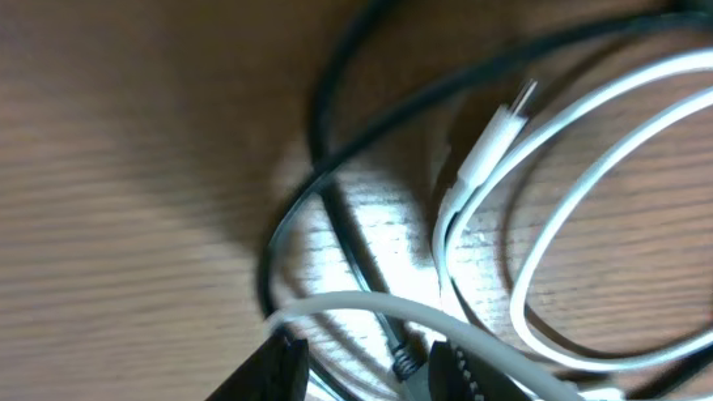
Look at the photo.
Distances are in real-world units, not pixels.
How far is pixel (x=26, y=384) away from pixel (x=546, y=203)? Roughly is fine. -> approx. 152 millimetres
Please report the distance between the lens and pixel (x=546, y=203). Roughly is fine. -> approx. 99 millimetres
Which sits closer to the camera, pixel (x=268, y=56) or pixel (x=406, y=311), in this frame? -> pixel (x=268, y=56)
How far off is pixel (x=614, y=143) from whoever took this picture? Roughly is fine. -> approx. 93 millimetres
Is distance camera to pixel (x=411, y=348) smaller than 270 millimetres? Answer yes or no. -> yes
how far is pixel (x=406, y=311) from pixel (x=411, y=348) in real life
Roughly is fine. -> approx. 15 millimetres
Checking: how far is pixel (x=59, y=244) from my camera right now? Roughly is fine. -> approx. 103 millimetres
